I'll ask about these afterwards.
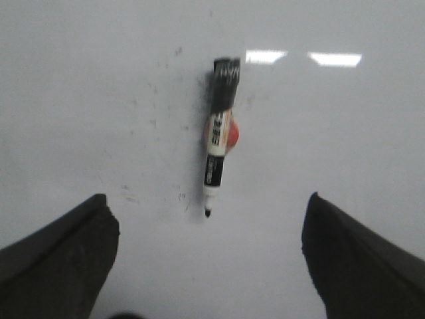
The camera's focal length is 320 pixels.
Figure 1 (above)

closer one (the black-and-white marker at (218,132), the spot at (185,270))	the black-and-white marker at (218,132)
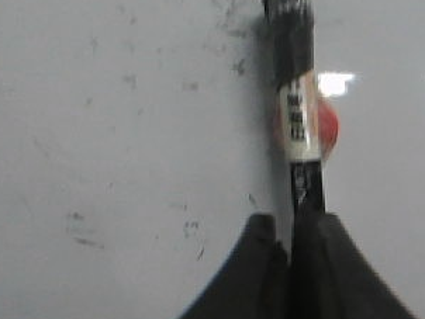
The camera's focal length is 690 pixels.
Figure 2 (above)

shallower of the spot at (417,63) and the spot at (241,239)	the spot at (241,239)
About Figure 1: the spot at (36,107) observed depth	0.286m
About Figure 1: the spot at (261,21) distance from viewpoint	0.268m
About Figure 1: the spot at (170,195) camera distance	0.299m
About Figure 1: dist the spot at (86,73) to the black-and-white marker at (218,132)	0.125m
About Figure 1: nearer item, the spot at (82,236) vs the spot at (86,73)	the spot at (82,236)
